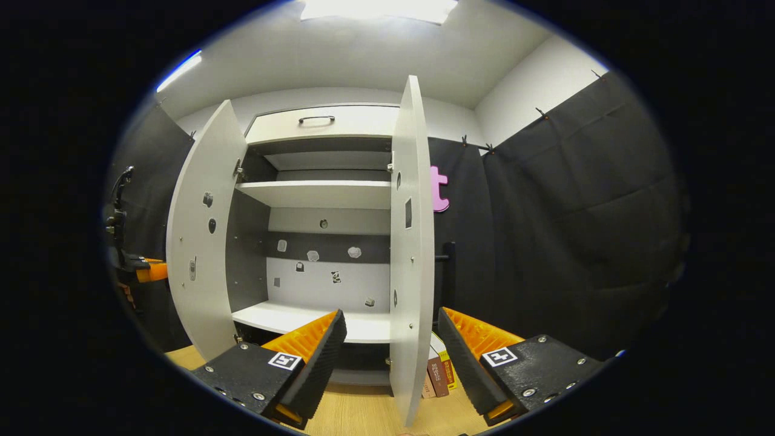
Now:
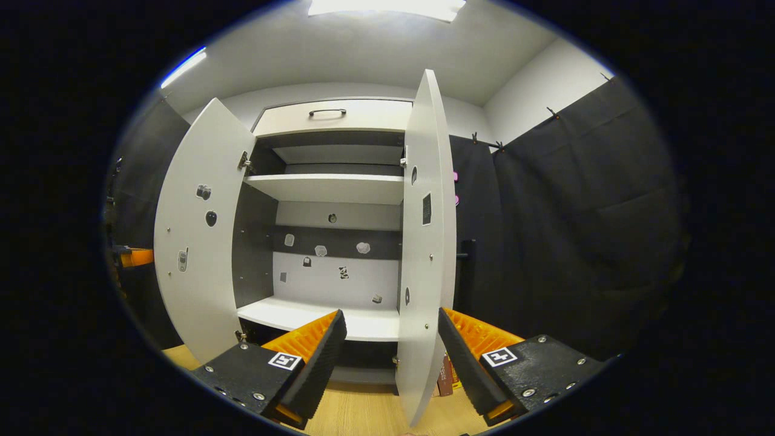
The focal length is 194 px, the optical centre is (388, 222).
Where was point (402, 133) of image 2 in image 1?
[389, 139]
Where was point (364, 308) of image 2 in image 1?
[357, 311]
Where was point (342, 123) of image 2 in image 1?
[331, 130]
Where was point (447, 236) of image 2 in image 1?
[426, 239]
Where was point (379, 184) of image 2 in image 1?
[368, 190]
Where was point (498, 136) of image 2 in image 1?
[488, 138]
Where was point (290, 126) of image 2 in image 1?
[280, 133]
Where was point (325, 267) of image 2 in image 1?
[317, 272]
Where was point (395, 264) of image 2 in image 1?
[386, 268]
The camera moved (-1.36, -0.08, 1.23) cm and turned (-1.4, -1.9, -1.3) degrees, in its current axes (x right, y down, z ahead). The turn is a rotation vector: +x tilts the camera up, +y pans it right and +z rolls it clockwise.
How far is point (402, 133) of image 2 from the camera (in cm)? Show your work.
In image 1: (389, 139)
Lens distortion: too large to triangulate
Estimated depth ≈ 52.0 cm
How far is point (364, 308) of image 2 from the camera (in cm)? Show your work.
In image 1: (357, 311)
Lens distortion: too large to triangulate
Estimated depth ≈ 67.2 cm
